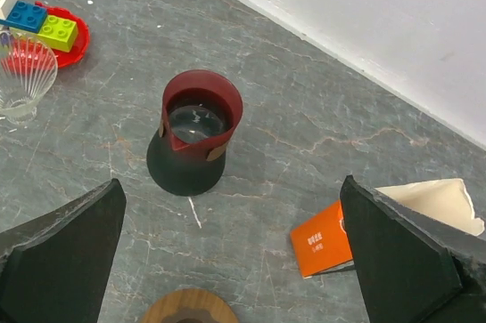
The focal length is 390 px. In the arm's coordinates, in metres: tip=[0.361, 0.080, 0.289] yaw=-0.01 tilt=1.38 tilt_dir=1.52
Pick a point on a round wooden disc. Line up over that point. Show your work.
Round wooden disc: at (192, 310)
Spot straight below the gripper: (168, 287)
Offset right in the picture ≈ 0.022 m
Offset up in the picture ≈ -0.023 m
Picture right, in the arm's axes = (cos(yaw), sin(yaw)) = (cos(-0.01), sin(-0.01)) = (1.000, -0.010)
Picture up, in the arm's axes = (-sin(yaw), cos(yaw)) = (0.010, 1.000)
Move = offset right · picture right + offset up · picture up = 0.022 · (1.000, -0.010) + (-0.023) · (0.010, 1.000) = (0.022, -0.023) m
Goal = tip + move = (0.361, 0.080) + (0.022, -0.023) = (0.383, 0.057) m
Distance to move = √(0.022² + (-0.023)²) = 0.032 m
Lined up before moving (within 0.02 m)? 0.032 ≥ 0.02, so no
